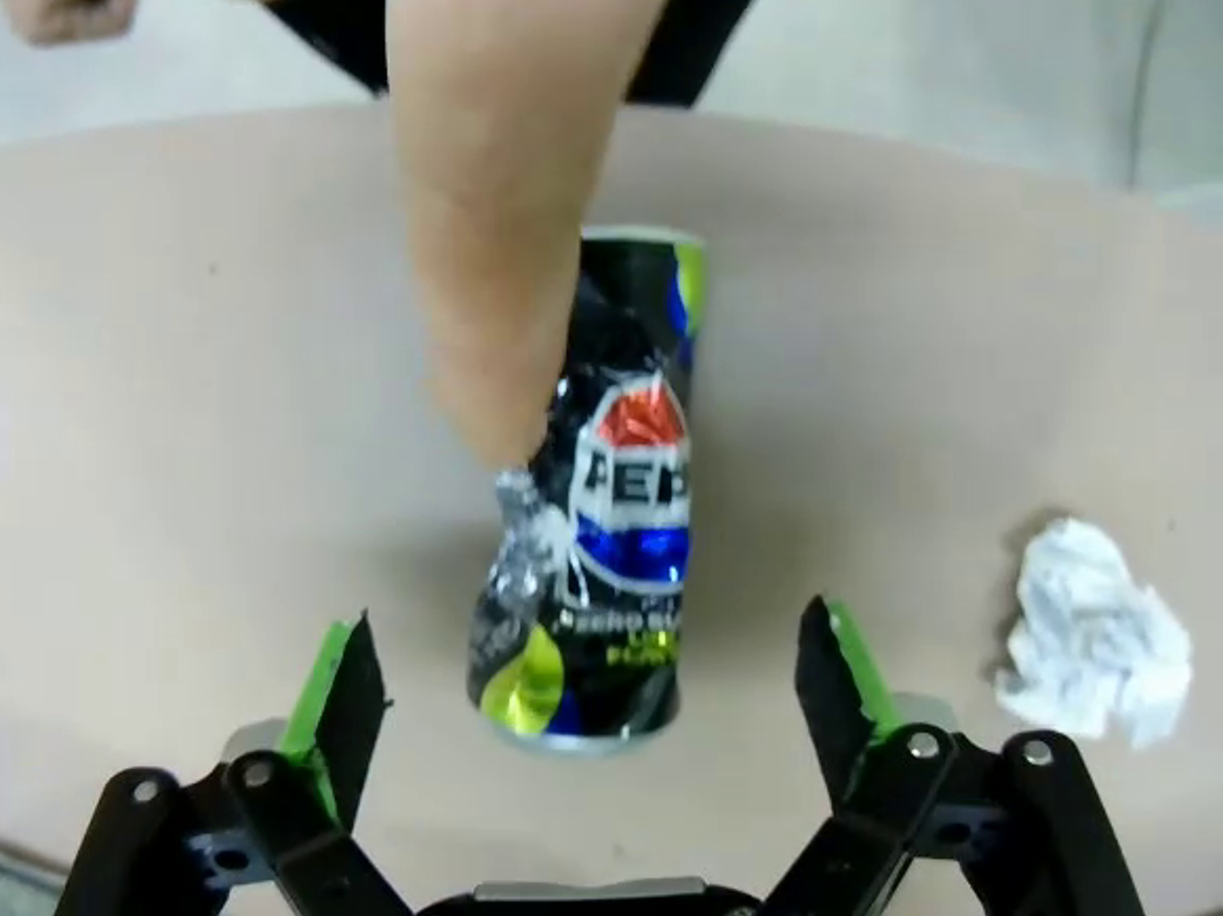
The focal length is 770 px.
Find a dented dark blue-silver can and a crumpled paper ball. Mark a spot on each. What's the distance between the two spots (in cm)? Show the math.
Dented dark blue-silver can: pixel (603, 540), depth ≈ 15.3 cm
Crumpled paper ball: pixel (1087, 622), depth ≈ 16.0 cm
Gap across the image ≈ 13.1 cm
Depth gap = 16.0 - 15.3 = 0.7 cm
Straight-line distance = sqrt(gap across the image^2 + depth gap^2) = sqrt(13.1^2 + 0.7^2) = 13.1 cm
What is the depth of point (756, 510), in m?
0.19
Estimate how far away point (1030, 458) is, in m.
0.18
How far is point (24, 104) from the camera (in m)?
1.15
